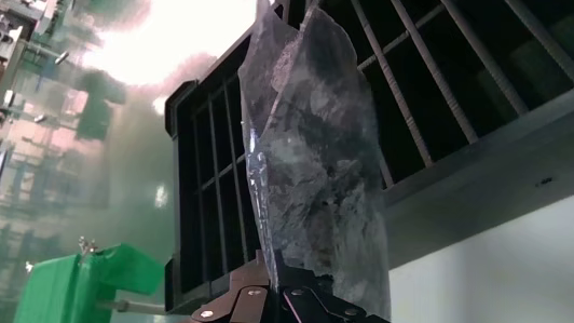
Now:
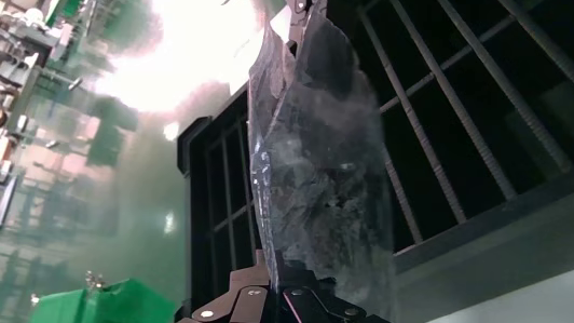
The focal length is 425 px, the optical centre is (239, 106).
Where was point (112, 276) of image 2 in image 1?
[105, 241]
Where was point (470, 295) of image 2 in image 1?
[439, 238]
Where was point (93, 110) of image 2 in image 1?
[81, 84]
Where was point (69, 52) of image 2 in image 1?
[54, 25]
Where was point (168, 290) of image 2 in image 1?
[160, 257]
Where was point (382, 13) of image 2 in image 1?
out of view
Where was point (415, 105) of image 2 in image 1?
[391, 61]
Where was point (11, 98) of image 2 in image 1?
out of view
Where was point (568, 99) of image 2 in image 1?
[533, 55]
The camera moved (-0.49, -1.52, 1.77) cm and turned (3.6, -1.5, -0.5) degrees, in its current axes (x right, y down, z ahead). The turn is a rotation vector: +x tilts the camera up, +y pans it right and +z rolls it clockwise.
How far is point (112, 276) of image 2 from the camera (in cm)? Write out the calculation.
In image 1: (105, 241)
Lens distortion: small
Without the rotation = (105, 241) rotated by (-3.6, 1.5, 0.5) degrees = (113, 269)
Shift in y = 269 - 276 = -7 px, too small to triangulate
Estimated depth: about 292.4 cm
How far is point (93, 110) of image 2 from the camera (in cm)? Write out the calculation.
In image 1: (81, 84)
Lens distortion: small
Without the rotation = (81, 84) rotated by (-3.6, 1.5, 0.5) degrees = (94, 109)
Shift in x = 94 - 93 = 1 px, too small to triangulate
Estimated depth: about 490.8 cm
